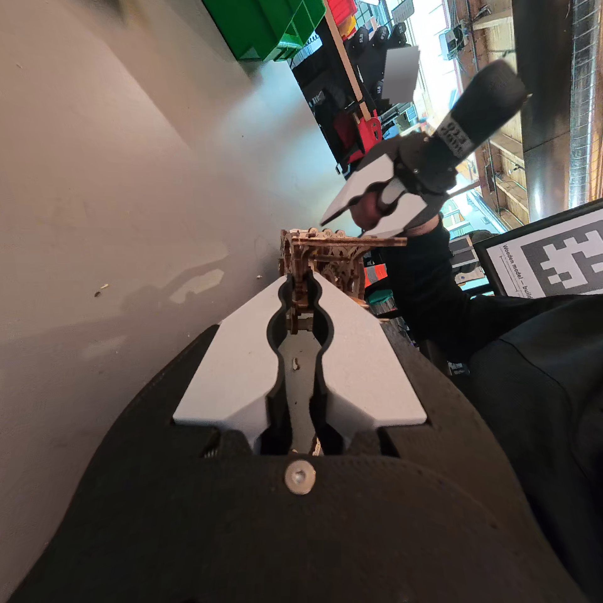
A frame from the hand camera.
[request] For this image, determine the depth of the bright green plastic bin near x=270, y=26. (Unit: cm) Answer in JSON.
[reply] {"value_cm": 26.8}
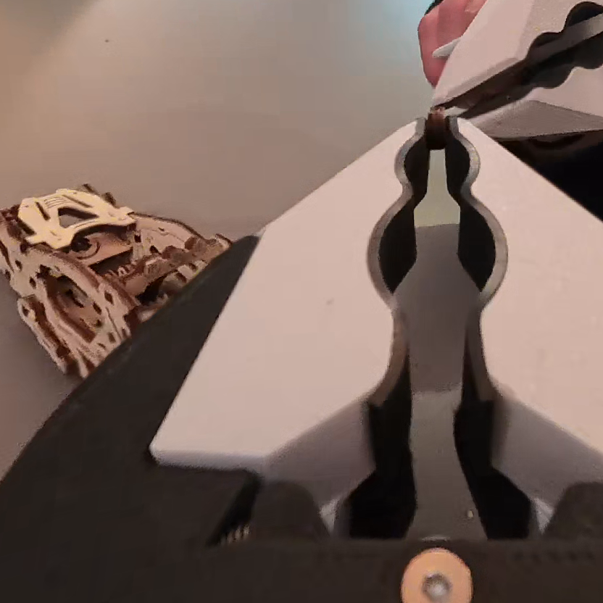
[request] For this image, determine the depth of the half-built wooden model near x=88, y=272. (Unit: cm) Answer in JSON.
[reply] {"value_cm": 19.1}
